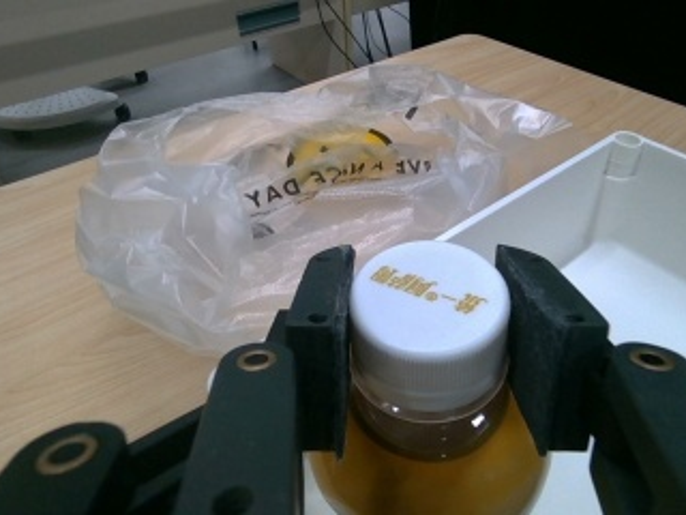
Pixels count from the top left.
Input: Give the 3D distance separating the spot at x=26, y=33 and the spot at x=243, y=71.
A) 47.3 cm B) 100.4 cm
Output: B
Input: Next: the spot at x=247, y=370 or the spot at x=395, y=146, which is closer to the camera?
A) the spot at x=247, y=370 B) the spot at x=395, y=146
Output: A
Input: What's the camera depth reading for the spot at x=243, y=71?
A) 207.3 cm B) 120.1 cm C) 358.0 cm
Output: A
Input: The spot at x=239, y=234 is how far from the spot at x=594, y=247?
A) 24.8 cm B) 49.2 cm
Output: A
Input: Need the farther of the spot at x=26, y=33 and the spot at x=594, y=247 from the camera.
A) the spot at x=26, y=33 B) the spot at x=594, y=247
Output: A
